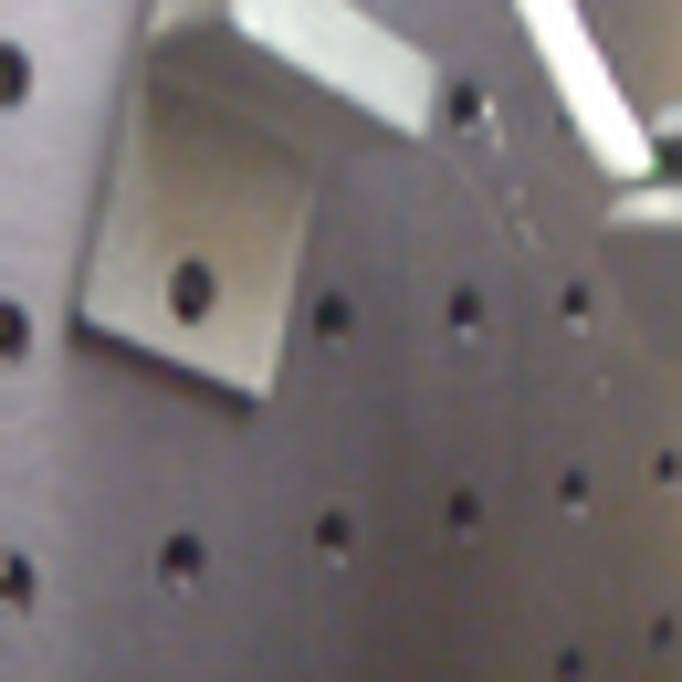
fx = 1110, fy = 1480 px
**how far is the spot at pixel (645, 645) from the spot at pixel (141, 309) in real life
Use inches. Format: JSON**
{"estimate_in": 4.4}

**Which is the closer of the two, the spot at pixel (603, 477) or the spot at pixel (110, 57)? Format: JSON**
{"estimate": "spot at pixel (110, 57)"}

**How far away does the spot at pixel (645, 645) sit from the point where this was shot? Use inches. Format: JSON**
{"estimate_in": 7.9}

**how far past the spot at pixel (26, 508) is the spot at pixel (487, 141), depth-wise
Use inches. Format: JSON**
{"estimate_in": 1.5}

**Estimate the camera's range to the spot at pixel (141, 309). Use inches. Format: JSON**
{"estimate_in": 5.6}

**Give me the depth of the spot at pixel (257, 466). Use inches. Format: JSON**
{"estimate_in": 6.1}

